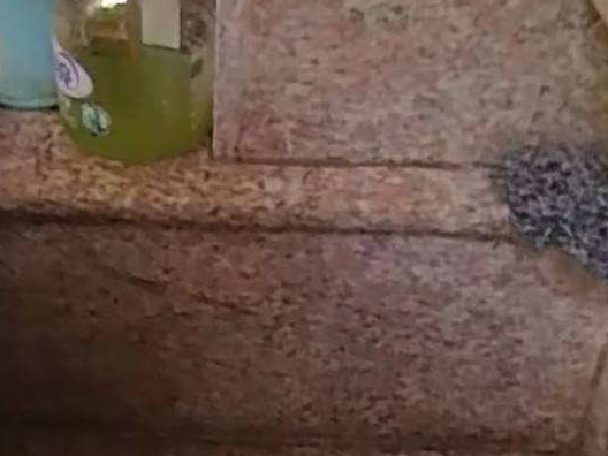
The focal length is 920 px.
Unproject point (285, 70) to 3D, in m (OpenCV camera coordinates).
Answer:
(-0.010, -0.081, 0.474)

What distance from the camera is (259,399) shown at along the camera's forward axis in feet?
1.950

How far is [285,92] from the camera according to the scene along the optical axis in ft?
1.584

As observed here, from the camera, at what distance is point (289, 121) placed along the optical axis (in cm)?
49.2

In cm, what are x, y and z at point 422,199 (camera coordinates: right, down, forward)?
(6.2, -1.5, 49.1)

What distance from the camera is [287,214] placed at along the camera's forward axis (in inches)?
19.13

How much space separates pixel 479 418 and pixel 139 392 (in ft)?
0.739

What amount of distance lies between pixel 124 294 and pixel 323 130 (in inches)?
5.98

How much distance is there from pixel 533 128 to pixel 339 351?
0.178 metres

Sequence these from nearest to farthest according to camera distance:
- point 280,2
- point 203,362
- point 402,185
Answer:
point 280,2, point 402,185, point 203,362

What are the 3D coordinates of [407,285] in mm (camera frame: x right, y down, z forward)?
(59, 33, 537)

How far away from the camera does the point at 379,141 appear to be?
506 mm

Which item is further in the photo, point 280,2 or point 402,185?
point 402,185

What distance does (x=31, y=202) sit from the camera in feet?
1.539

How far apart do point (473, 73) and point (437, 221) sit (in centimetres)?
8.0

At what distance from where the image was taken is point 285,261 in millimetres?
523

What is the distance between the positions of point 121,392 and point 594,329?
0.298m

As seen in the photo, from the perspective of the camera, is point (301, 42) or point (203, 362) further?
point (203, 362)

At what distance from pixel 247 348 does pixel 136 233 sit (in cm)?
11.3

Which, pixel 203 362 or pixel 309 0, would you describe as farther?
pixel 203 362

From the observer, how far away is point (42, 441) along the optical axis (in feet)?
1.990

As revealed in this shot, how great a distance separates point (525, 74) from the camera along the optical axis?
49.3cm

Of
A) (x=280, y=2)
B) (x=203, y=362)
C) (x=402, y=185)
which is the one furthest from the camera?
(x=203, y=362)
